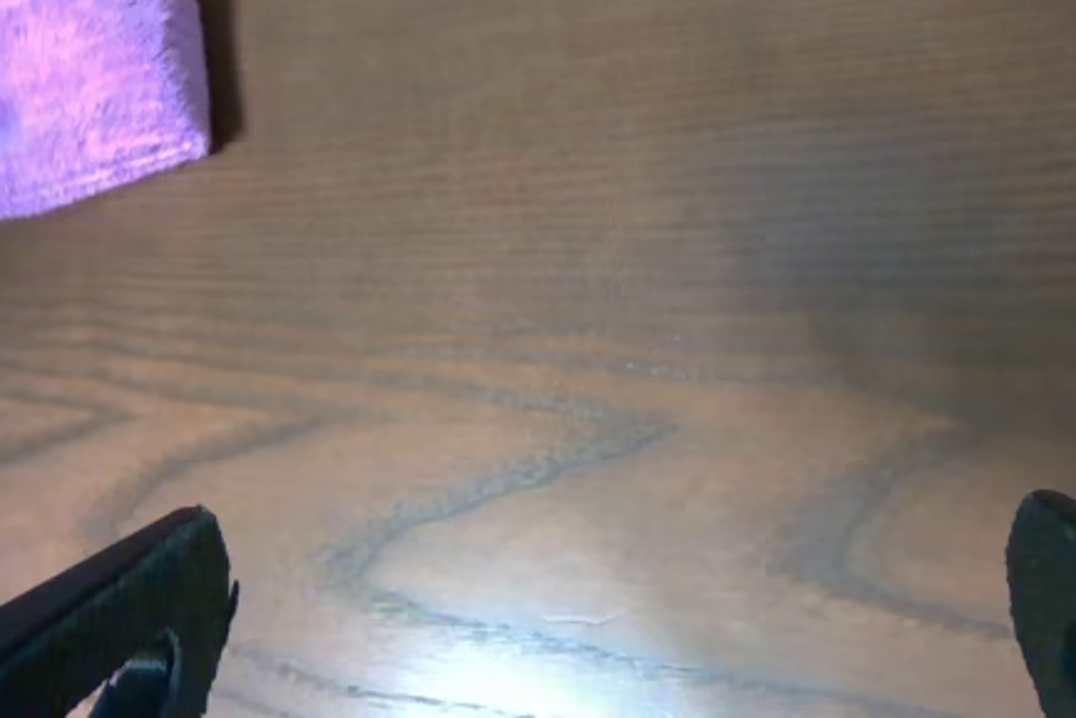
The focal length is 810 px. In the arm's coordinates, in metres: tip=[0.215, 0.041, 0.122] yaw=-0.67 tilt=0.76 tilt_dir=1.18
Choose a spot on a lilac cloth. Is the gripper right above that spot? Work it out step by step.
Lilac cloth: at (13, 13)
Spot straight below the gripper: (727, 537)
Gap right in the picture ≈ -0.255 m
Gap up in the picture ≈ 0.183 m
Picture right, in the arm's axes = (cos(yaw), sin(yaw)) = (cos(-0.67), sin(-0.67)) = (0.784, -0.621)
Picture up, in the arm's axes = (-sin(yaw), cos(yaw)) = (0.621, 0.784)
Move = gap right * picture right + gap up * picture up = -0.255 * (0.784, -0.621) + 0.183 * (0.621, 0.784) = (-0.086, 0.302) m
Goal = tip + move = (0.215, 0.041) + (-0.086, 0.302) = (0.129, 0.343) m
Length of the move = sqrt((-0.086)^2 + 0.302^2) = 0.314 m
Lined up (within 0.02 m)? 0.314 >= 0.02, so no
